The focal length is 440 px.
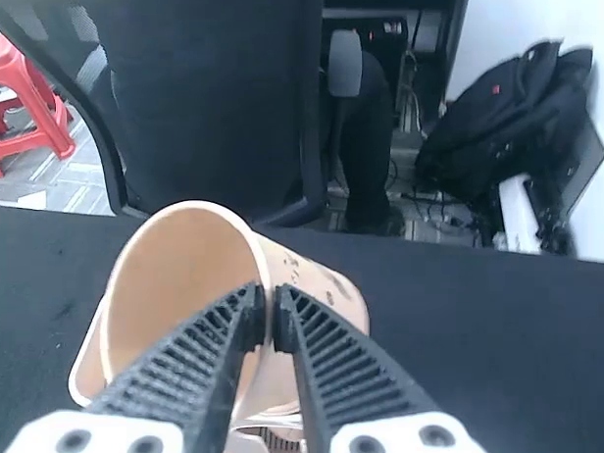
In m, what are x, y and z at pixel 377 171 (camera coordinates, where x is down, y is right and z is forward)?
(-0.109, 0.147, 0.871)

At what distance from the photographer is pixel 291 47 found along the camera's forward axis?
535mm

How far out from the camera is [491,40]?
1110mm

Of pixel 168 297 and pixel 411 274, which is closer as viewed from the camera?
pixel 168 297

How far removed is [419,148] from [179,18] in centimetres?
78.9

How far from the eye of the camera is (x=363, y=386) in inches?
3.57

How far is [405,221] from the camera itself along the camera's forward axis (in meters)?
1.022

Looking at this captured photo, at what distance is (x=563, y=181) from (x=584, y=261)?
508 mm

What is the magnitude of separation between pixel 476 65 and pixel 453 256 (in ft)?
3.040

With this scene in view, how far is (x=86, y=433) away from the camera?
0.074 m

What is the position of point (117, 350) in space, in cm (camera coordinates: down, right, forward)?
(4.8, -7.1, 17.2)

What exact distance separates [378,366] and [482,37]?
1.239 m

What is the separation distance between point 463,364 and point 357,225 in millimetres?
623

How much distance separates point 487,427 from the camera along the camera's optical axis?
13.63 inches

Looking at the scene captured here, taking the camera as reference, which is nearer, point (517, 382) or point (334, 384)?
point (334, 384)

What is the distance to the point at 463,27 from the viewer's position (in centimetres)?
117.4

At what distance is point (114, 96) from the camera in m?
0.635

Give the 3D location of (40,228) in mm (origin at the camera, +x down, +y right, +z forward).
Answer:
(3, -300, 508)

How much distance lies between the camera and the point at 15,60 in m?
1.275

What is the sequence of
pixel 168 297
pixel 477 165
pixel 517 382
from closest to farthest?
1. pixel 168 297
2. pixel 517 382
3. pixel 477 165

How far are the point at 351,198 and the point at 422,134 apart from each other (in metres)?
0.370

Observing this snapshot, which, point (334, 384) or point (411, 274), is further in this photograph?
point (411, 274)

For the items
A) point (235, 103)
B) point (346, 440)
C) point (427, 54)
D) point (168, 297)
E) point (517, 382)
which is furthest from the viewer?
point (427, 54)
